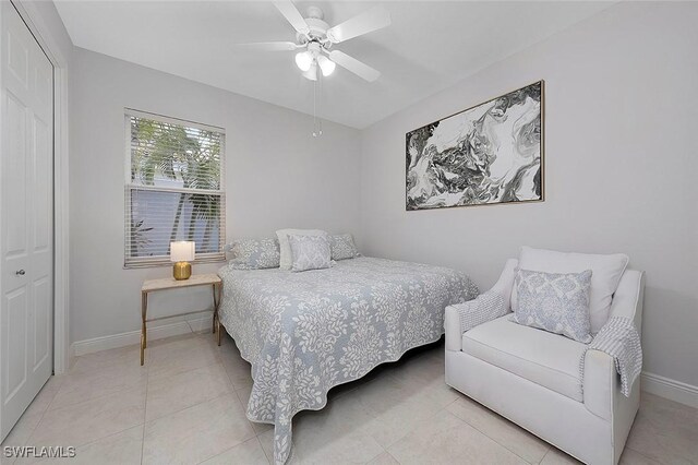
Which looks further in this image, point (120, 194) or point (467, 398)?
point (120, 194)

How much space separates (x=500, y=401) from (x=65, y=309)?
3.15 meters

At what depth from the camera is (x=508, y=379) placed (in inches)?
59.9

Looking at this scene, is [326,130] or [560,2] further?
[326,130]

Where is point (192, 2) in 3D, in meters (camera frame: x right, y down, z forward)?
(-1.10, -1.61, 1.87)

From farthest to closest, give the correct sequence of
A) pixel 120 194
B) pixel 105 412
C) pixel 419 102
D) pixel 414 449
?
1. pixel 419 102
2. pixel 120 194
3. pixel 105 412
4. pixel 414 449

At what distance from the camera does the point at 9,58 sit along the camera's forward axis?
1.42m

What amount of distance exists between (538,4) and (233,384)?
350cm

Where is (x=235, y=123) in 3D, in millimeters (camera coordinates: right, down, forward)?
(-1319, -1256, 3080)

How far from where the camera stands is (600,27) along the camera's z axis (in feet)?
6.50

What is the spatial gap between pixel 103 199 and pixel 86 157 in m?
0.37

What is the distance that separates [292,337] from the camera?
1.39 metres

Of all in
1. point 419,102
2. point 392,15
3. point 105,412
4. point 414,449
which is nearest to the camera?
point 414,449

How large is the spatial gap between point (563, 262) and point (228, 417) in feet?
7.88

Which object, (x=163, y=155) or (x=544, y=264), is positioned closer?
(x=544, y=264)

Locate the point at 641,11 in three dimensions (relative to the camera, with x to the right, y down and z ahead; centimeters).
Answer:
(200, -151, 181)

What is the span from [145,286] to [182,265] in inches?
12.6

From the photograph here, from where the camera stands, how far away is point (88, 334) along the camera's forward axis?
2.37 meters

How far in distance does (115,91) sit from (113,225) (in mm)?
1237

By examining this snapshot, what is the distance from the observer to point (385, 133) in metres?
3.81

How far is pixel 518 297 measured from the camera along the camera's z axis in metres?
1.86

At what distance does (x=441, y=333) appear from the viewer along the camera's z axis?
7.51 feet

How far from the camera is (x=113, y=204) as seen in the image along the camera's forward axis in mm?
2459
